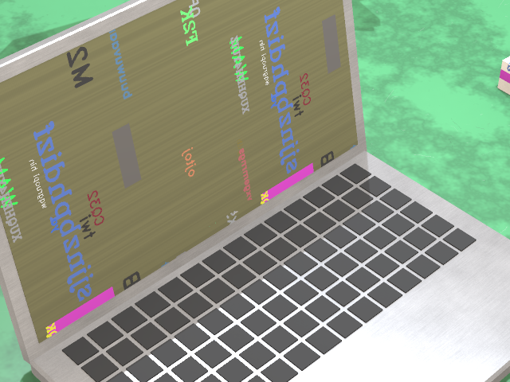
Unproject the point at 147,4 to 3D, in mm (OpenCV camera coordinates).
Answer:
(-62, -109, 677)

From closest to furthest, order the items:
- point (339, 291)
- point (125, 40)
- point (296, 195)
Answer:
point (125, 40) → point (339, 291) → point (296, 195)

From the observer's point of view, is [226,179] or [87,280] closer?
[87,280]

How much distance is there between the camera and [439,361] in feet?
2.306

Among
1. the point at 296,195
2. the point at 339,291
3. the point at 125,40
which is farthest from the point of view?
the point at 296,195

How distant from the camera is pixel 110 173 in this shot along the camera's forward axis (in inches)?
27.39

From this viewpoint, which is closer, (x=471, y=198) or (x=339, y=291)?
(x=339, y=291)

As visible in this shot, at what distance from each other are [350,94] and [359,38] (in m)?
0.180

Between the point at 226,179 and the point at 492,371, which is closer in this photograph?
the point at 492,371

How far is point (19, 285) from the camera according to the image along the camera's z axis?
675 millimetres

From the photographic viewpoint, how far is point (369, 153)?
855 millimetres

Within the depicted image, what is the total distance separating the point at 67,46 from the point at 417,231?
279 mm

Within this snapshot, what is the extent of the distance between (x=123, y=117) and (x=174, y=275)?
0.122 m

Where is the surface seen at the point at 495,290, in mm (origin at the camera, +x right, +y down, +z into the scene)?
(155, 64, 749)

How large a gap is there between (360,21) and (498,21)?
0.121m

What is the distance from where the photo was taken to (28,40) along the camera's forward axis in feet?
3.233

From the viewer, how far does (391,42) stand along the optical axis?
989 millimetres

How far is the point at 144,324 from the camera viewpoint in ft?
2.372

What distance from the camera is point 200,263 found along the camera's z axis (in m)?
0.765

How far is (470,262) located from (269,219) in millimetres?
138

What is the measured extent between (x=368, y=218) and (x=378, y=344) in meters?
0.116

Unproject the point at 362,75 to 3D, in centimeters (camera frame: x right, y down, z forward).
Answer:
(8.9, -9.5, 95.2)

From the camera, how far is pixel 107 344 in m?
0.708
